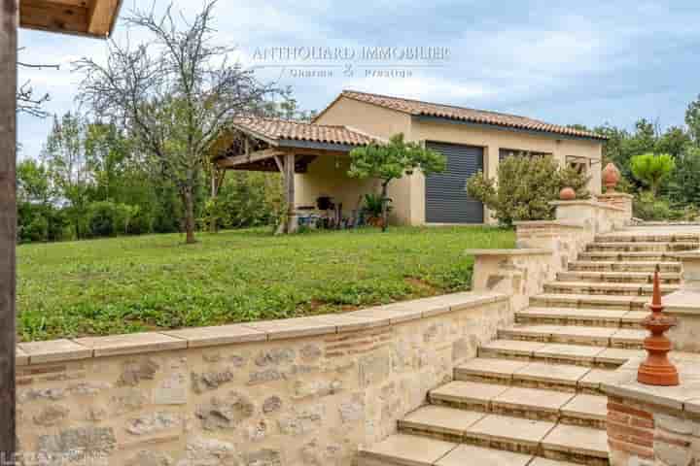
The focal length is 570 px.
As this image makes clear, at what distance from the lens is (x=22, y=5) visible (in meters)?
2.58

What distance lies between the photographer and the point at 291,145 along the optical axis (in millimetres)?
12266

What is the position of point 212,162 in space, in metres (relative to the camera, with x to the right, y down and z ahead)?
(-3.69, -1.89, 15.25)

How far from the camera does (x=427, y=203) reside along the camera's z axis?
1410cm

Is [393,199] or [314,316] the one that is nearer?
[314,316]

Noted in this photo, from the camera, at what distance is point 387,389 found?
14.0ft

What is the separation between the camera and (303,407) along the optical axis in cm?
374

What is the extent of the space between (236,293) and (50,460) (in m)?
2.07

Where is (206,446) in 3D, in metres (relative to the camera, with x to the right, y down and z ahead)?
(-0.85, 1.26, 3.36)

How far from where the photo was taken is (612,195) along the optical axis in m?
9.80

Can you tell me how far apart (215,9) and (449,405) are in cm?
821

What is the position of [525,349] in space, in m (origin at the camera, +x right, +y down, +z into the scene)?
(1.62, 1.07, 5.25)

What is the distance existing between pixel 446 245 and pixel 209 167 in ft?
27.1

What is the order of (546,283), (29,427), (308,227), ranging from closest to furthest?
(29,427)
(546,283)
(308,227)

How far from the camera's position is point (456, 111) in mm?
16172

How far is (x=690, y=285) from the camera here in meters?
4.89

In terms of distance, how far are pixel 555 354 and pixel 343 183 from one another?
10.8 metres

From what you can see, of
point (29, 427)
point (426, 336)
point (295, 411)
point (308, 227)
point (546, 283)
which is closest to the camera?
point (29, 427)

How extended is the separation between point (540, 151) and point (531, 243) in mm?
10188

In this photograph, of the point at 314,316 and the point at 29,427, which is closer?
the point at 29,427

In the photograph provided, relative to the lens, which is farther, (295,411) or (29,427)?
(295,411)

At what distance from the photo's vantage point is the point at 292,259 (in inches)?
272

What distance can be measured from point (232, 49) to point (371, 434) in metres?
8.20
